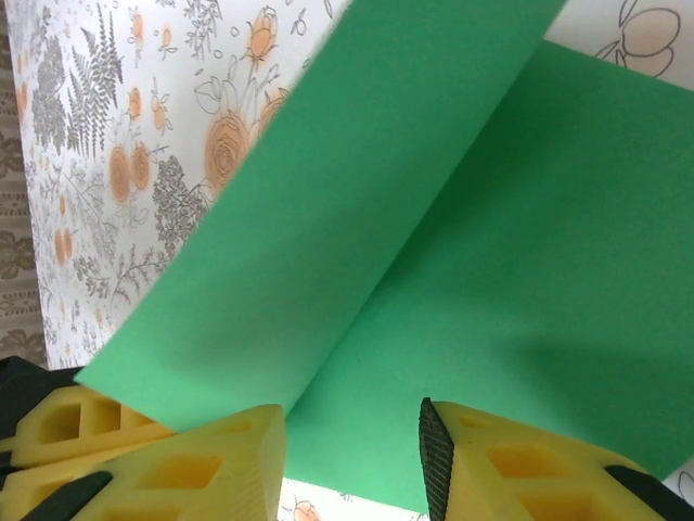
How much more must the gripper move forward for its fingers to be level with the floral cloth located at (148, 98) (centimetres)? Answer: 19.9
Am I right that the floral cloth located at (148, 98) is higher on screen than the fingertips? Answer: yes
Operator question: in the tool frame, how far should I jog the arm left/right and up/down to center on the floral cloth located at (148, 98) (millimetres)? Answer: 120 left, 53 up
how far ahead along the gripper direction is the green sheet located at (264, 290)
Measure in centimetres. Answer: 0.7
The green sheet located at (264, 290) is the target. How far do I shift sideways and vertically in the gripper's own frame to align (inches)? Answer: 0.7 left, 1.1 up
